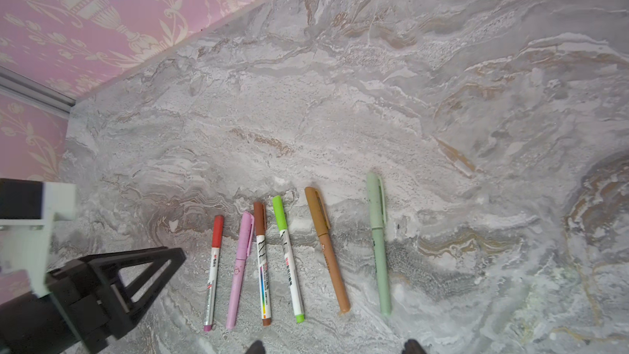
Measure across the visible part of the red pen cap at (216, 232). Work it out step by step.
Physical size ≈ 4.2 cm
Edge pixels: (215, 247), (219, 215)
Size in the image = √((219 - 215)² + (247 - 215)²) = 32 px
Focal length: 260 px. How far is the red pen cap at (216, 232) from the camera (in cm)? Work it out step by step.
Depth = focal length × physical size / size in the image = 260 × 4.2 / 32 = 34.1 cm
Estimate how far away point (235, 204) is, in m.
0.364
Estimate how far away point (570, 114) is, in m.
0.231
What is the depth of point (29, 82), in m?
0.581
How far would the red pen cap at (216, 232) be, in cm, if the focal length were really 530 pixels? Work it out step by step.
Depth = focal length × physical size / size in the image = 530 × 4.2 / 32 = 69.6 cm
